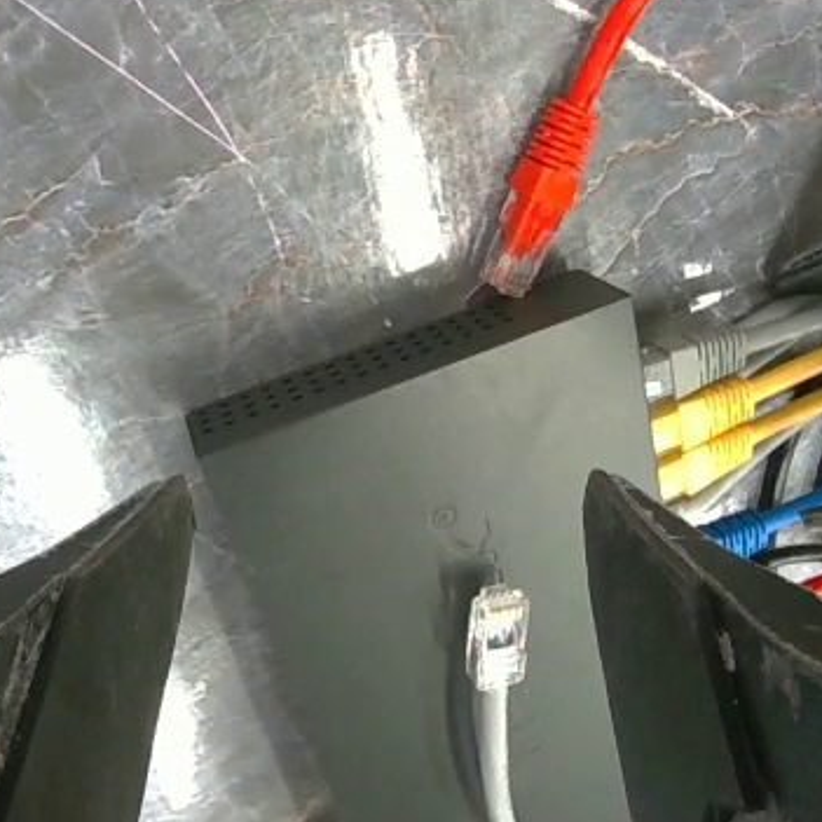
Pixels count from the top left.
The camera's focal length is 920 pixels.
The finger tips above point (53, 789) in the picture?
Yes.
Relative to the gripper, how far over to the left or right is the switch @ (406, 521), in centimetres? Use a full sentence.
Seen from the wrist camera, the switch @ (406, 521) is offset from the fingertips by 0.4 centimetres to the right.
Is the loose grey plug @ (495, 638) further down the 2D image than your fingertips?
Yes.
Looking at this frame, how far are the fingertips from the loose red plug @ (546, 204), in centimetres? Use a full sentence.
The separation between the fingertips and the loose red plug @ (546, 204) measures 8.8 centimetres.
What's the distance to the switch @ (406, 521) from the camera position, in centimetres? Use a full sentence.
The range from the camera to the switch @ (406, 521) is 20.2 centimetres.
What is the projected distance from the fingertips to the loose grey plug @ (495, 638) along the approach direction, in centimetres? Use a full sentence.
Projected onto the approach axis, the distance from the fingertips to the loose grey plug @ (495, 638) comes to 0.8 centimetres.
